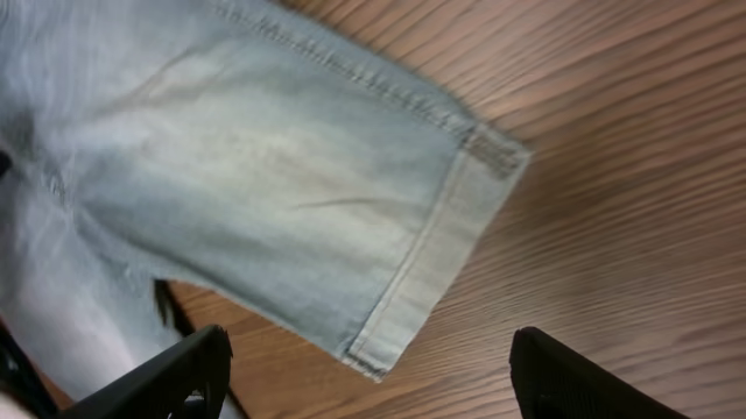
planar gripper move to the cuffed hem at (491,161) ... Right: 7.1 centimeters, up: 0.4 centimeters
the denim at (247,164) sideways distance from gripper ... Left: 9.3 centimeters
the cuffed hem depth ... 22.3 centimeters
